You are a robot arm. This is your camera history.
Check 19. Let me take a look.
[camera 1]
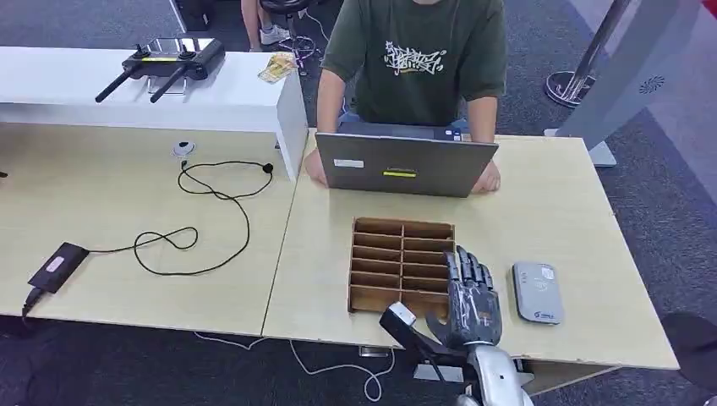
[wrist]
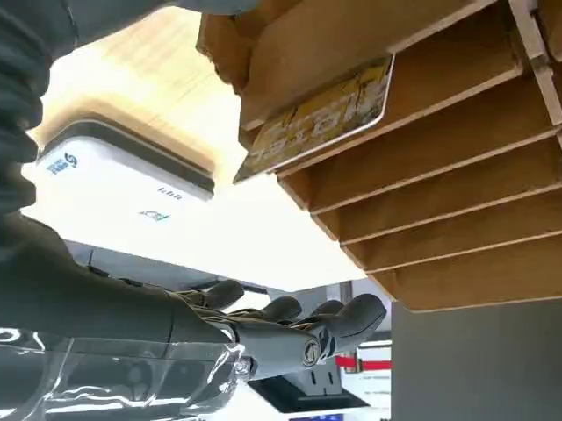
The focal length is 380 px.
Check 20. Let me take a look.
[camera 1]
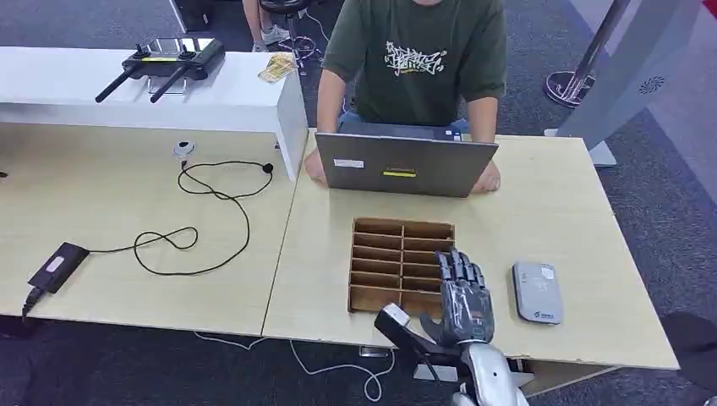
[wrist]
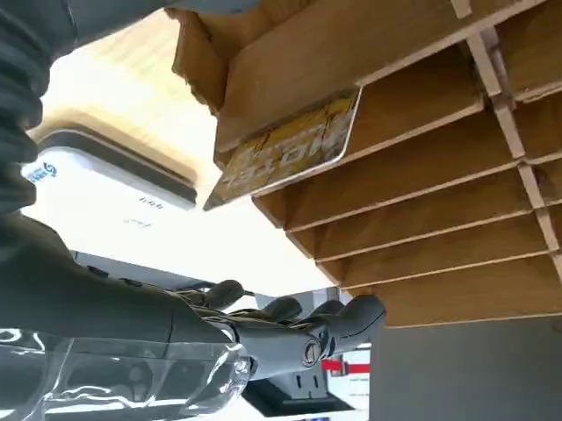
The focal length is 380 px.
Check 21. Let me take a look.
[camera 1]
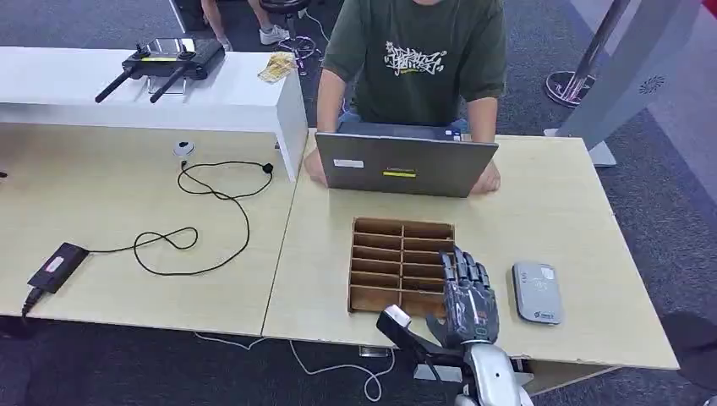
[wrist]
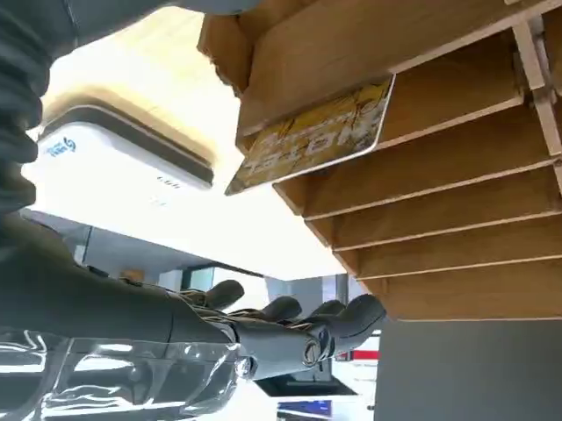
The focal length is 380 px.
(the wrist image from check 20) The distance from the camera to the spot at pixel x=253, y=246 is fifty centimetres.
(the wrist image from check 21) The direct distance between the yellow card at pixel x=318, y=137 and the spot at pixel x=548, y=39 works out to seven centimetres.
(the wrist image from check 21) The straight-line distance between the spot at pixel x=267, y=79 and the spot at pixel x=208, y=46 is three centimetres.
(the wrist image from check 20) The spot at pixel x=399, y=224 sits seventeen centimetres from the camera.
